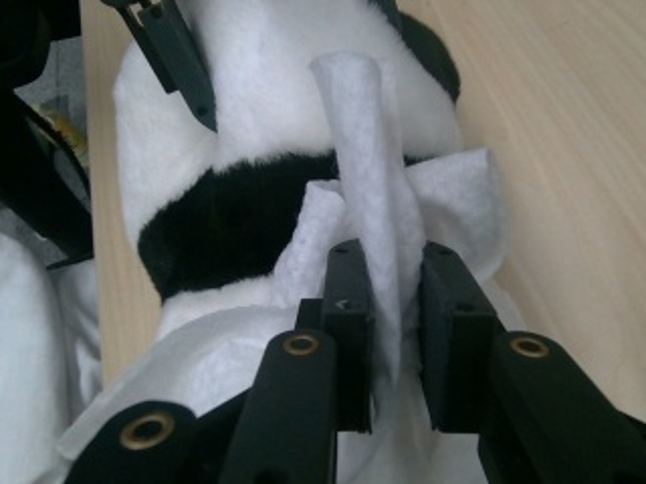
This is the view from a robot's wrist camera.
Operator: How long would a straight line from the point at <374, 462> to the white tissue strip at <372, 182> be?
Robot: The straight-line distance between the point at <374, 462> and the white tissue strip at <372, 182> is 5.8cm.
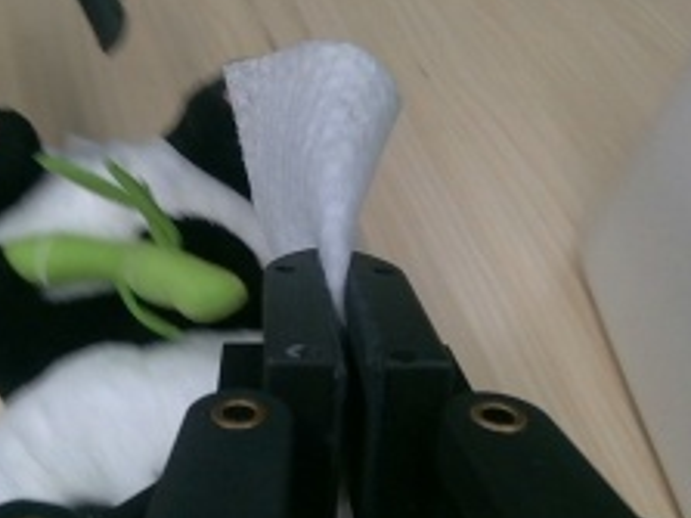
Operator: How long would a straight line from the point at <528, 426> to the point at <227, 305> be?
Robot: The straight-line distance between the point at <528, 426> and the point at <227, 305> is 14.0cm.
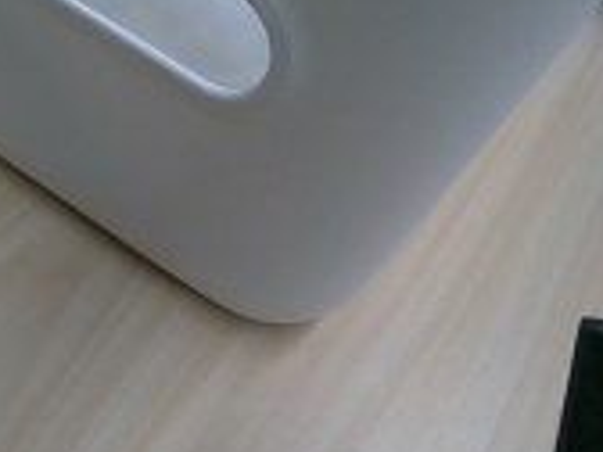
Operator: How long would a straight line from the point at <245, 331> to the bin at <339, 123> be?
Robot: The straight-line distance between the point at <245, 331> and the bin at <339, 123> is 9.0cm.
